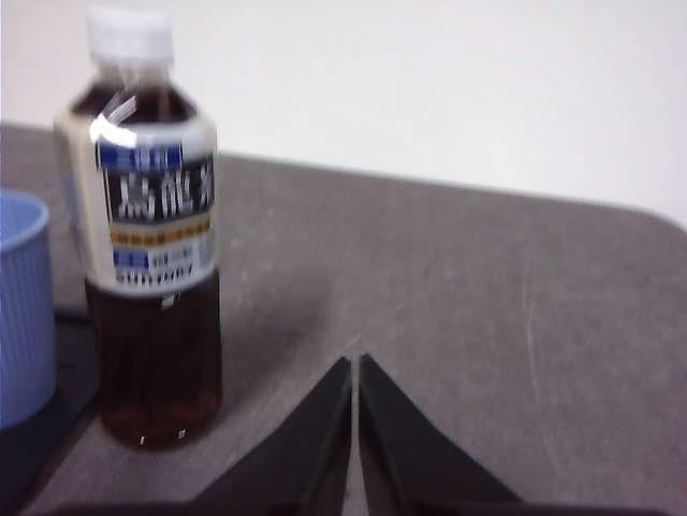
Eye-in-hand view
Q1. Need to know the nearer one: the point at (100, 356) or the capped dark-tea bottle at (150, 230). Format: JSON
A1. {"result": "capped dark-tea bottle at (150, 230)"}

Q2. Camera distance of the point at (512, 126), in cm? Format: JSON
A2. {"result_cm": 65.4}

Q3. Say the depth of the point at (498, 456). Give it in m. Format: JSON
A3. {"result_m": 0.281}

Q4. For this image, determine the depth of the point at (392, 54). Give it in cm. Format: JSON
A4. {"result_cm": 63.2}

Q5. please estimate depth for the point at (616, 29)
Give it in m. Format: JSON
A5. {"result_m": 0.587}

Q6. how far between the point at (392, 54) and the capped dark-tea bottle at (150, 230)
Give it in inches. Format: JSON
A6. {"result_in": 20.5}

